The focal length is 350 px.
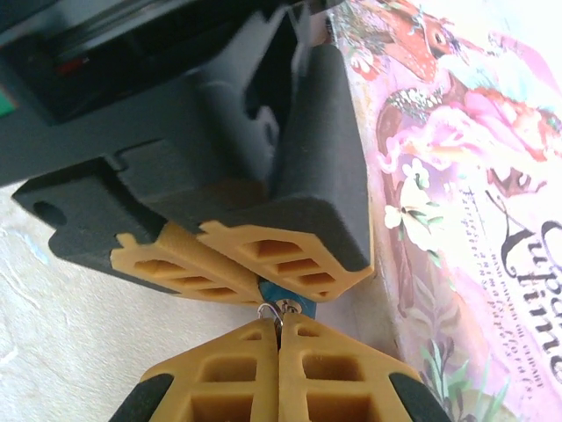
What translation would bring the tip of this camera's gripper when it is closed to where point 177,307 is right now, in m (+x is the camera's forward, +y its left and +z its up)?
(0.060, 0.046, -0.010)

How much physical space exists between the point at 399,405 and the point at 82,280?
133 mm

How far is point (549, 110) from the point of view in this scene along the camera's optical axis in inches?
7.75

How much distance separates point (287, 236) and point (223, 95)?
0.03m

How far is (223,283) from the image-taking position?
0.280 ft

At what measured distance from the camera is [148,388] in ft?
0.20

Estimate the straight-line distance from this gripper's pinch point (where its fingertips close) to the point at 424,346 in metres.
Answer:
0.04

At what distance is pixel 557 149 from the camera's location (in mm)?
185

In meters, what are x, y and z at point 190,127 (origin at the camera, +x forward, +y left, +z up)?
(0.040, 0.010, 0.009)

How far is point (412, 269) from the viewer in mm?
112

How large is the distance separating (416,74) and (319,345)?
0.13 meters

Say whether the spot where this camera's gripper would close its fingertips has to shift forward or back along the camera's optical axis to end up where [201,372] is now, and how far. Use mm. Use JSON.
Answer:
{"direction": "back", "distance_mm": 27}

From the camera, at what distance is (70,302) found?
137mm

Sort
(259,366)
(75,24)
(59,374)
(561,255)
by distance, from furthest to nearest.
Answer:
1. (561,255)
2. (59,374)
3. (259,366)
4. (75,24)

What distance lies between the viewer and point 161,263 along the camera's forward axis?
79mm

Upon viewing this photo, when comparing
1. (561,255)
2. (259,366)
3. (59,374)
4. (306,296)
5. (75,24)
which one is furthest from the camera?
(561,255)

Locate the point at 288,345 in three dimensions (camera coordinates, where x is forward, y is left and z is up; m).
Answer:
(0.075, -0.002, -0.030)

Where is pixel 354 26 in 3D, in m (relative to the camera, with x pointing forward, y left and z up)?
(0.140, -0.031, 0.074)

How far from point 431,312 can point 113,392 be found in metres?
0.12

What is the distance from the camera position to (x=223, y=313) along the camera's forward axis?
162 mm

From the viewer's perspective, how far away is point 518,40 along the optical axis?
21.4cm

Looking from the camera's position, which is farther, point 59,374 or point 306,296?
point 59,374

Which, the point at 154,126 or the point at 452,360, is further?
the point at 452,360

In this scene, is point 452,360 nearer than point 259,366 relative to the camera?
No

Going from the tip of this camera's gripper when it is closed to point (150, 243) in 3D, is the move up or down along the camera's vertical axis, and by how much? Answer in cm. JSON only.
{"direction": "up", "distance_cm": 2.8}

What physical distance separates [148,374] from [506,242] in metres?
0.14
